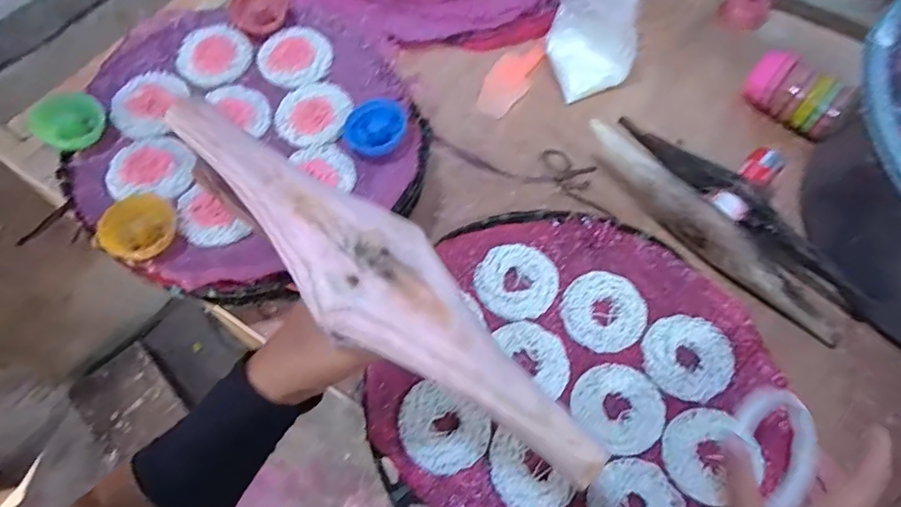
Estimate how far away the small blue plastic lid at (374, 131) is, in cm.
52.2
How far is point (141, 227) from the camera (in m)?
0.452
